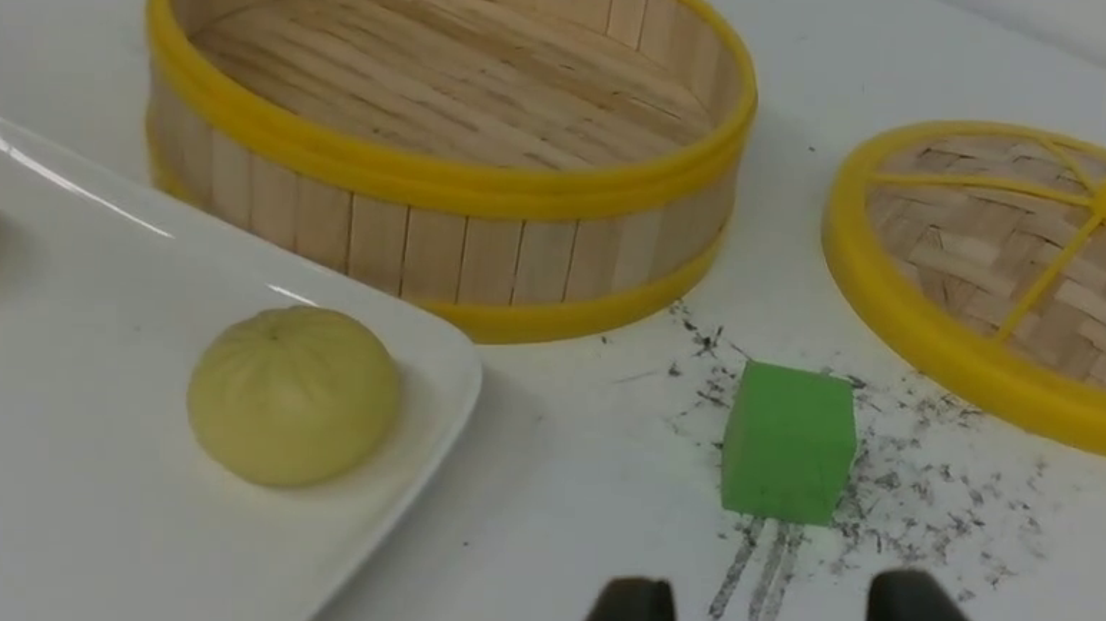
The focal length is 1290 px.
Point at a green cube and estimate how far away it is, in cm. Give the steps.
Location: (787, 445)
Endpoints: (777, 518), (801, 371)
Size in the image = sqrt((801 - 777)^2 + (518 - 371)^2) = 149 px
Real size: about 4.6 cm
Distance from the camera = focal length * real size / size in the image = 1290 * 4.6 / 149 = 39.8 cm
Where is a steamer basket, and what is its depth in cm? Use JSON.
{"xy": [451, 92], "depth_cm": 52.0}
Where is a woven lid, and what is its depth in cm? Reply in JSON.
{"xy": [1093, 302], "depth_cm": 49.4}
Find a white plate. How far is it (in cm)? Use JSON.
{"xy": [43, 585], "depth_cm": 32.4}
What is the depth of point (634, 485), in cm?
40.4
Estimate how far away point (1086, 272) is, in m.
0.504
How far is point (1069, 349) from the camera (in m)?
0.477
